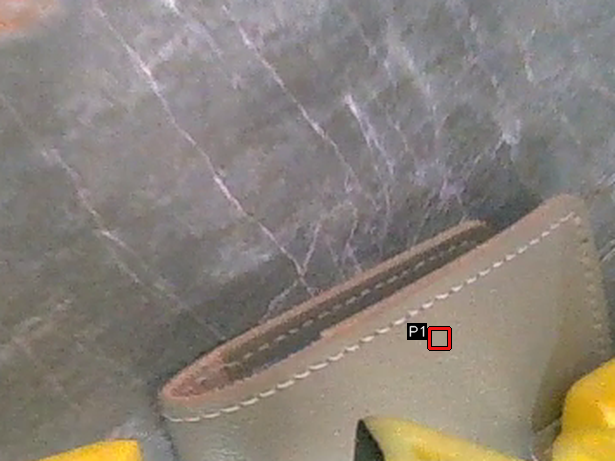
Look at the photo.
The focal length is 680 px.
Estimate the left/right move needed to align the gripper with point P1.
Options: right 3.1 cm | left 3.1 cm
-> right 3.1 cm
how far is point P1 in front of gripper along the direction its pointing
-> 2.2 cm
